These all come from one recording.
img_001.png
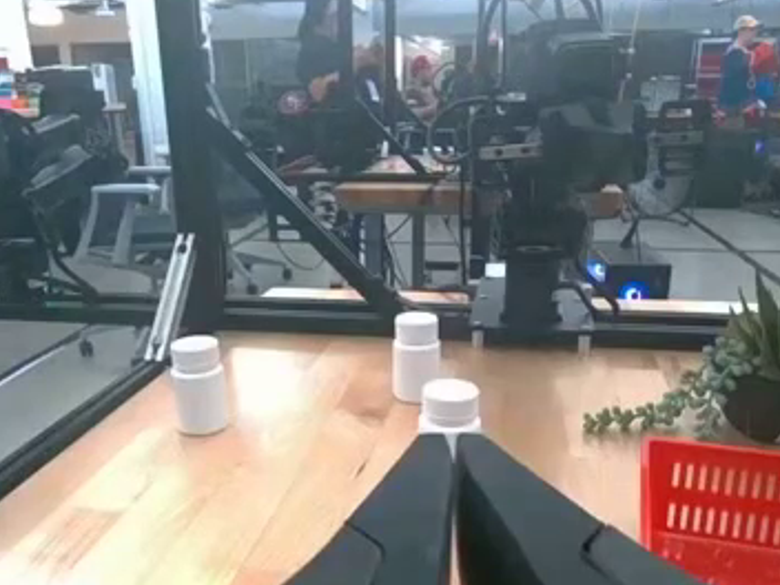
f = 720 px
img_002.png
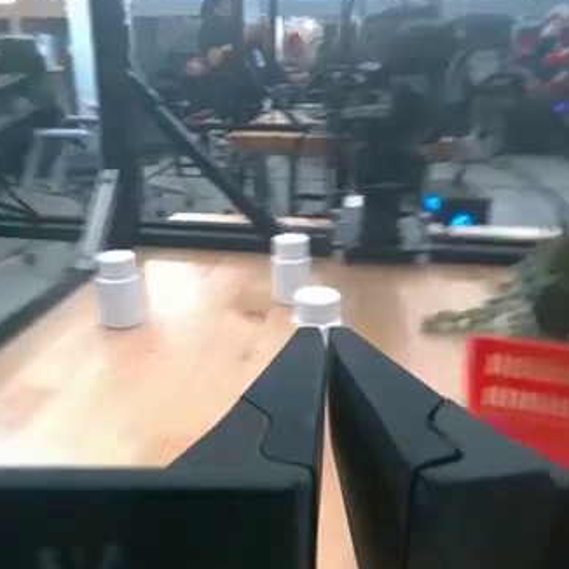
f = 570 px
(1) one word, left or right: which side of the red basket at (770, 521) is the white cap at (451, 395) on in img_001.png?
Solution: Left
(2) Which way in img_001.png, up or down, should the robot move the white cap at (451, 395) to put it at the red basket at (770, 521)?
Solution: Down
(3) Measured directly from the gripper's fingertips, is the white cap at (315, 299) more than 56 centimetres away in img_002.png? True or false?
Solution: False
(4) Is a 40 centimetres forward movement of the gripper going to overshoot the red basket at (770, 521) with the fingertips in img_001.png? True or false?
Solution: True
